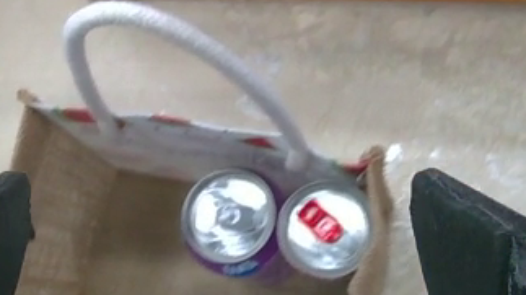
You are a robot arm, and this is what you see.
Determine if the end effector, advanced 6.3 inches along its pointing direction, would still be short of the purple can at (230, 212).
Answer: Nope.
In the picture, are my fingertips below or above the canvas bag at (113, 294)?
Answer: Above.
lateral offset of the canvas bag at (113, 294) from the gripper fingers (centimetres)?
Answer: Left 8.3 centimetres.
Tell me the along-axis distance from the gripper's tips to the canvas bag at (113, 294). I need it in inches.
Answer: 4.5 inches.
